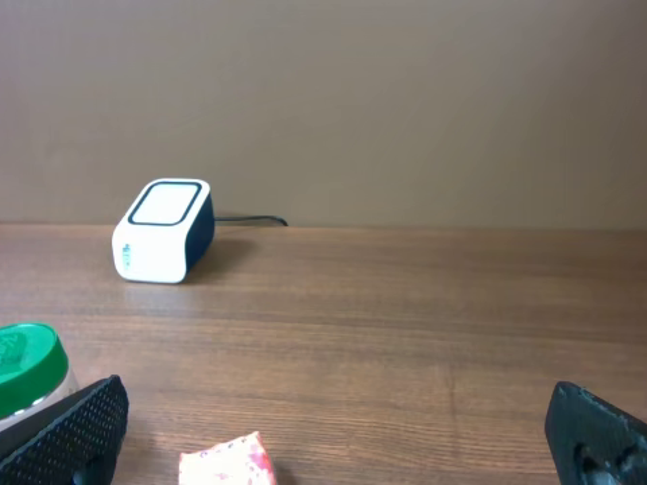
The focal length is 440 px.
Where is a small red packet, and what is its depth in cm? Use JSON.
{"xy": [235, 464], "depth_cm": 25.5}
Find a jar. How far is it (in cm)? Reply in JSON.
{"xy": [4, 376], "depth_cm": 25.1}
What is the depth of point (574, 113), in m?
0.540
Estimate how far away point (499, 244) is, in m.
0.572
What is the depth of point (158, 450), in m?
0.300
